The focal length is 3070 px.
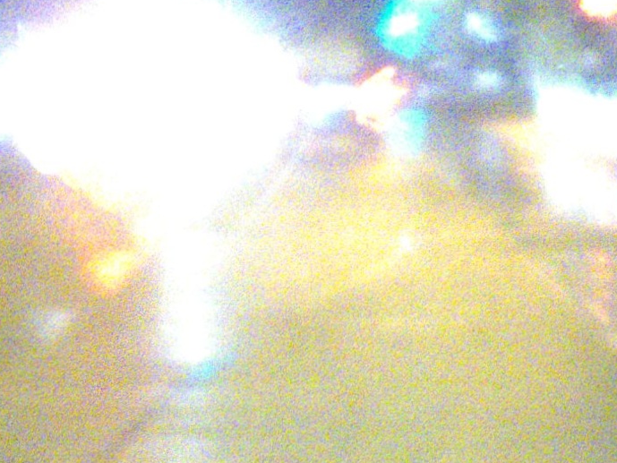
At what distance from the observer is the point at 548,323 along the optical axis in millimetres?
17698

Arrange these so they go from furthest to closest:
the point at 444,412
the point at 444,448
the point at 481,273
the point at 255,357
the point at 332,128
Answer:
the point at 332,128 → the point at 481,273 → the point at 255,357 → the point at 444,412 → the point at 444,448

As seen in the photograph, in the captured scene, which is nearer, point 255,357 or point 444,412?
point 444,412

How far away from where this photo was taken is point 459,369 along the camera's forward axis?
48.2 ft

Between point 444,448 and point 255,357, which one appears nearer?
point 444,448

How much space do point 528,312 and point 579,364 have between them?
9.22 ft

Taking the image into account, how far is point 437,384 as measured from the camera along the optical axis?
1404 cm

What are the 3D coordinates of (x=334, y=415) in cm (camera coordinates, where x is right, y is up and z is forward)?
(11, -78, 1306)

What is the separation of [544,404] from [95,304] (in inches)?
220

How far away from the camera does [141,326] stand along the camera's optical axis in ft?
57.2

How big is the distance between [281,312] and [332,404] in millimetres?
4371

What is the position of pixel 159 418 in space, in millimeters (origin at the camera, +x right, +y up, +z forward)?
(-610, -761, 12628)

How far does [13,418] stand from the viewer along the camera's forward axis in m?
13.1

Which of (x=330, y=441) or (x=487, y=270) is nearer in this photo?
(x=330, y=441)

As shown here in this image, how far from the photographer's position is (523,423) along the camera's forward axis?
40.8 ft

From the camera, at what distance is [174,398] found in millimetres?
13767

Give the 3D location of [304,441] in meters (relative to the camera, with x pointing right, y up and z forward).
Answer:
(-0.02, -0.80, 11.84)

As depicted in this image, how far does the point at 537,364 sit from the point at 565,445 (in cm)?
311

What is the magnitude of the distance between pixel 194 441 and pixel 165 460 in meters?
0.37

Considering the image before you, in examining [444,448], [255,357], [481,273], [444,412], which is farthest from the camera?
[481,273]

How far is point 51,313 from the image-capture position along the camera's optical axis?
18.4m

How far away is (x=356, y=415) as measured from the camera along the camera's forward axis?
12762 millimetres

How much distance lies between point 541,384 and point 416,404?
1038mm
